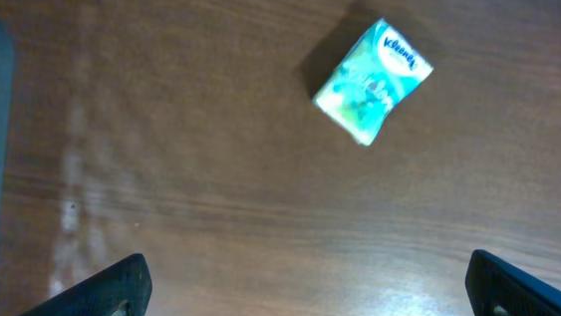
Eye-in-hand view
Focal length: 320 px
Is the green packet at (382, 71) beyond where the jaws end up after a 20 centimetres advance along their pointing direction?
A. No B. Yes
A
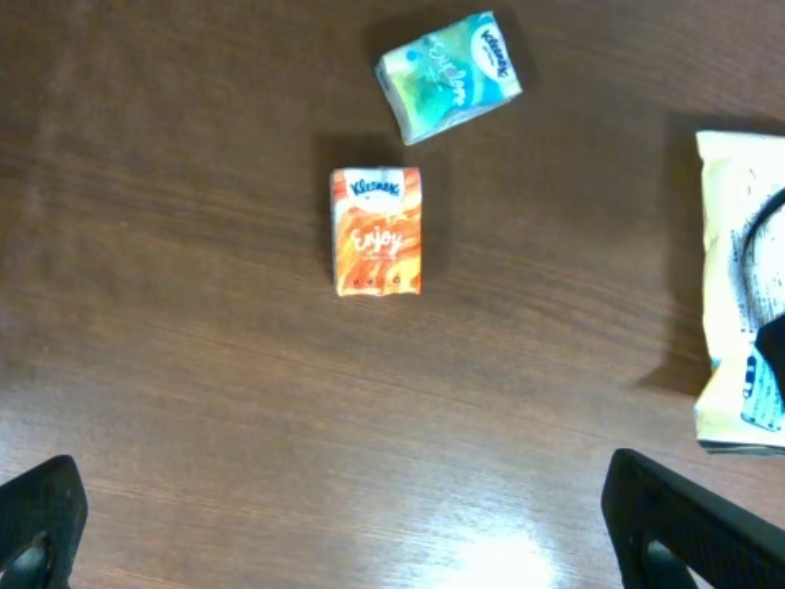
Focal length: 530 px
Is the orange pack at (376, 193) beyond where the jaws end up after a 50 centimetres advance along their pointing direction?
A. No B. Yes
A
